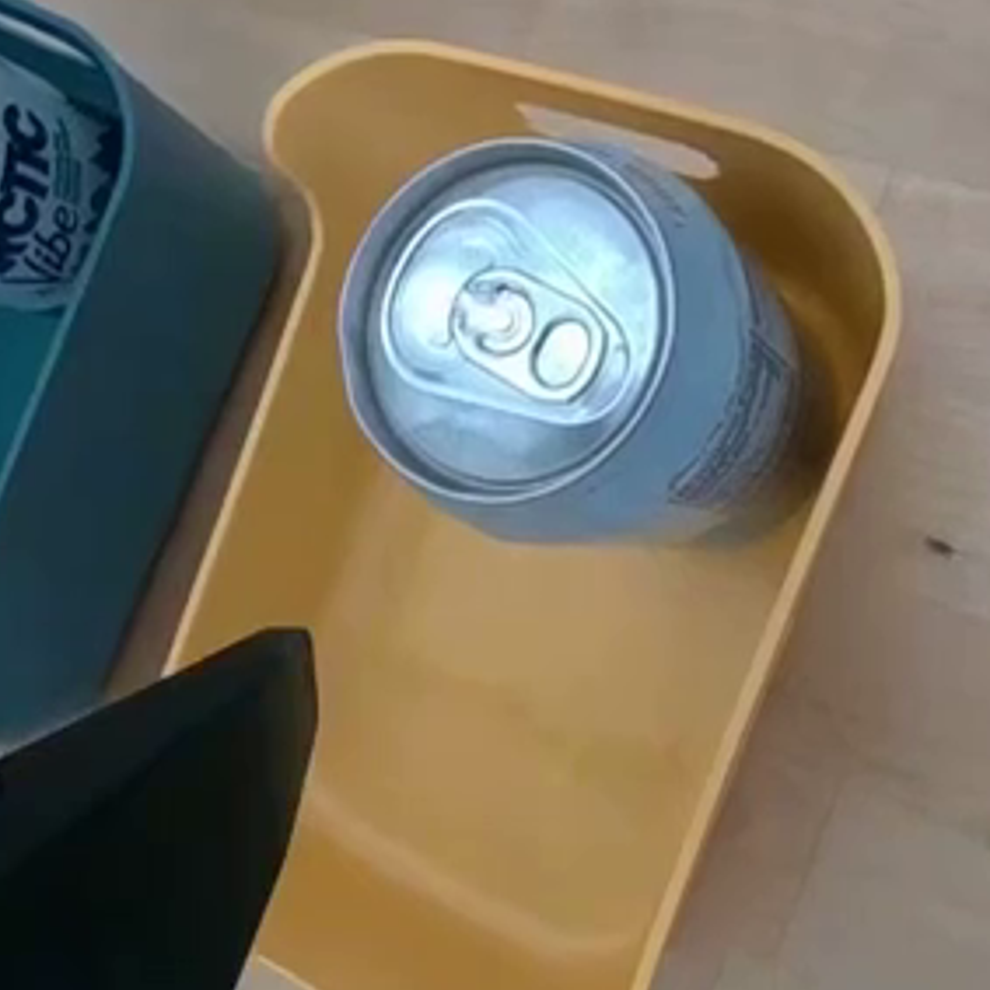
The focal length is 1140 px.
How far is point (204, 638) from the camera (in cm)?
27.7
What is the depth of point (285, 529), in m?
0.286
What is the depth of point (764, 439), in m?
0.198
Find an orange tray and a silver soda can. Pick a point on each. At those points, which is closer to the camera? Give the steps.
Orange tray: pixel (543, 673), depth ≈ 29.2 cm
Silver soda can: pixel (568, 344), depth ≈ 16.5 cm
Comparison: 16.5 < 29.2
Answer: silver soda can
